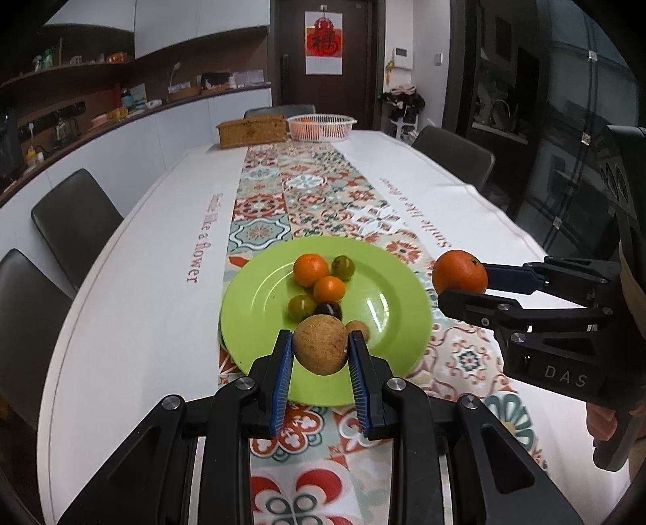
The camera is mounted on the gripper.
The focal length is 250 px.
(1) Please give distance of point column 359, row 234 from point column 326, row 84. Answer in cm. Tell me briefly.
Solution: It comes to 216.2 cm.
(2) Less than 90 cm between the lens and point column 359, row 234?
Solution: Yes
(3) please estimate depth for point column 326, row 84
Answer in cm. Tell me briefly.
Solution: I'd say 176.3 cm.
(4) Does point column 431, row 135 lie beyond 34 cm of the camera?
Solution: Yes
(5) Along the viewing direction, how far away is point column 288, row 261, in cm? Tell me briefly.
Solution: Looks like 30.5 cm.
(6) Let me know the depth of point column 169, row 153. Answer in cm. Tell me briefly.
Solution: Somewhere near 147.8 cm.
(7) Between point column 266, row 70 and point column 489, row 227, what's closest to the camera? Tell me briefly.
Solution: Point column 489, row 227 is the nearer one.
